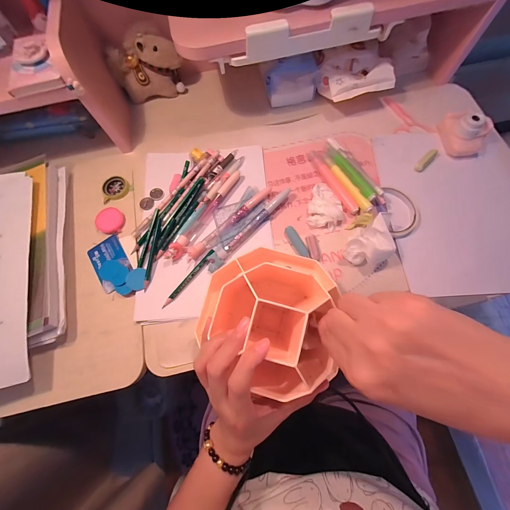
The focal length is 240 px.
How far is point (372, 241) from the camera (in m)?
0.321
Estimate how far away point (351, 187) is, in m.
0.385
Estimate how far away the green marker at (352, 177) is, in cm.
39.8
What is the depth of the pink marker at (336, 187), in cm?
40.0
